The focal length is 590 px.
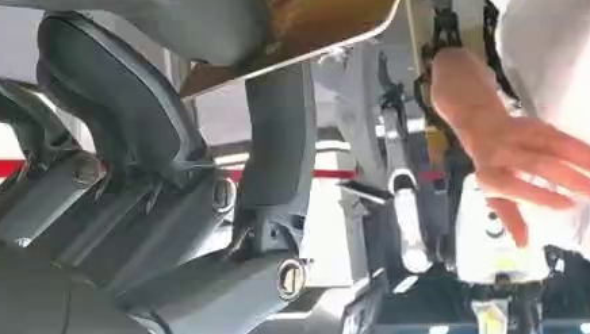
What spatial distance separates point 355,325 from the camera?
5.20m

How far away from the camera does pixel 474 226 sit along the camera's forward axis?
198.5 centimetres

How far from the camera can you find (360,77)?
3503mm

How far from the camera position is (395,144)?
216.8cm

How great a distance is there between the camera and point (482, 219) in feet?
6.46
